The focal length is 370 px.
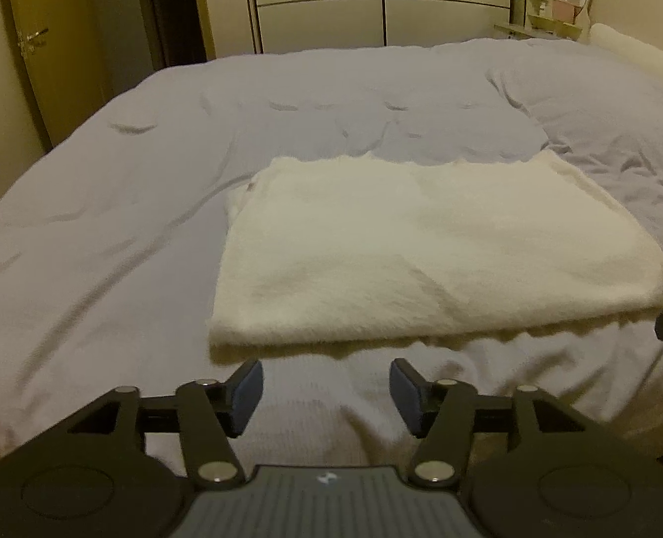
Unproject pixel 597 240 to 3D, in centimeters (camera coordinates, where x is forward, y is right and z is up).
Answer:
(31.9, 28.3, 3.2)

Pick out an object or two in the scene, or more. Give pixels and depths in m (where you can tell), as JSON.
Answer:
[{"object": "cream fluffy garment", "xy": [432, 253], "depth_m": 0.289}, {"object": "wooden door", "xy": [36, 43]}, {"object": "grey bed cover", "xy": [134, 207], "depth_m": 0.469}]

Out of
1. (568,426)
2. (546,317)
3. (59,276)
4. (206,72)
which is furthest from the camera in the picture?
(206,72)

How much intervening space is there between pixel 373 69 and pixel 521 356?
0.921 meters

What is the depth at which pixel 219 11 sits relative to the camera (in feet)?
5.640

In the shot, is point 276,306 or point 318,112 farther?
point 318,112

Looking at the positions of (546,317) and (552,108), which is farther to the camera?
(552,108)

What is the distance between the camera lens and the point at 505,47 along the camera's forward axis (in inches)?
39.89

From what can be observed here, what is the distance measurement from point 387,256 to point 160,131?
613 mm

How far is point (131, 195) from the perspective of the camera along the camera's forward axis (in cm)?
50.2

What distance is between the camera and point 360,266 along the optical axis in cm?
28.3

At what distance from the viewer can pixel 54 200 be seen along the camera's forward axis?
1.680 ft

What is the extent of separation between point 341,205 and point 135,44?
333.9cm

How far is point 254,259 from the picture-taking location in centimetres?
29.6

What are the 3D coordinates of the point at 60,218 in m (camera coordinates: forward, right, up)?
(0.467, -0.427, 0.083)

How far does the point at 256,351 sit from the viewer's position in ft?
0.914

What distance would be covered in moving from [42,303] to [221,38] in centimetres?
211.4

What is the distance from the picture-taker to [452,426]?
77 millimetres
